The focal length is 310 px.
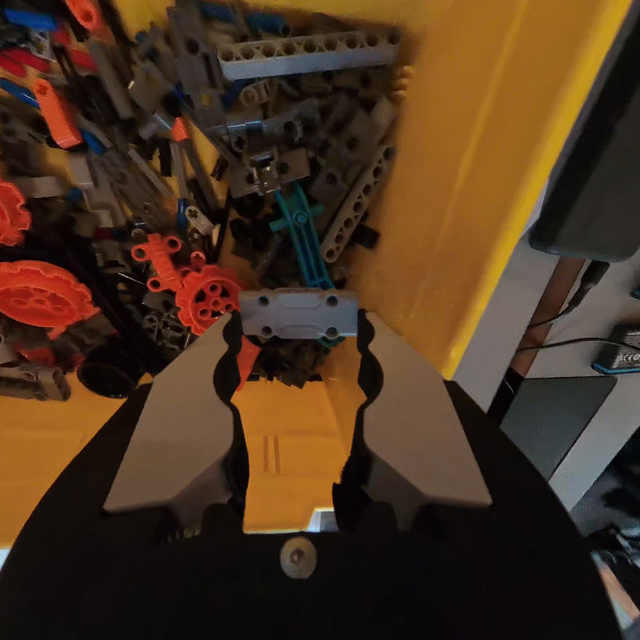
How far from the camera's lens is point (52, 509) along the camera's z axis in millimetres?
55

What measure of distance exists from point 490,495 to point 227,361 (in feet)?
0.256

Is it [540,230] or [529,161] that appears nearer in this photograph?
[529,161]

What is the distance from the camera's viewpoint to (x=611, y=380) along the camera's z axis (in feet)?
0.937

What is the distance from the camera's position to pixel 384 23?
0.425ft

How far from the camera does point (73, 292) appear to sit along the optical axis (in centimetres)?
14.1

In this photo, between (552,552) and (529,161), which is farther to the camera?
(529,161)

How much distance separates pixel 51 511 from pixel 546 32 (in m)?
0.151

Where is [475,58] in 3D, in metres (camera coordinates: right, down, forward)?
(0.046, -0.079, 0.104)

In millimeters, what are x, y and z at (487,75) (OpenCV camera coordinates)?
(48, -69, 98)

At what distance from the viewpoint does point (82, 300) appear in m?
0.147

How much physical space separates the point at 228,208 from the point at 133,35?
0.072 m

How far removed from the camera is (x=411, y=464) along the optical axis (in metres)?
0.068

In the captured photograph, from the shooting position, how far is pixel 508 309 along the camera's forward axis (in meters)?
0.232

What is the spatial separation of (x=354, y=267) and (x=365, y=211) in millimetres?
28

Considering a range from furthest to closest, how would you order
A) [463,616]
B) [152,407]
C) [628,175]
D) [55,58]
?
[628,175], [55,58], [152,407], [463,616]

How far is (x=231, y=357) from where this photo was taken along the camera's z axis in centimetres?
10.2

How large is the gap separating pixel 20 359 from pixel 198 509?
0.160 m

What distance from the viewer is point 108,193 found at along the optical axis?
0.491ft

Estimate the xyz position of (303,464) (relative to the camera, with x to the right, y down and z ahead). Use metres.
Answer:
(-0.010, 0.080, 0.165)

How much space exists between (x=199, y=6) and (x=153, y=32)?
0.020 m

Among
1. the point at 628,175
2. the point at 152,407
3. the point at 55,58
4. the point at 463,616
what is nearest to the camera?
the point at 463,616

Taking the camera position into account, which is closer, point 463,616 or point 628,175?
point 463,616
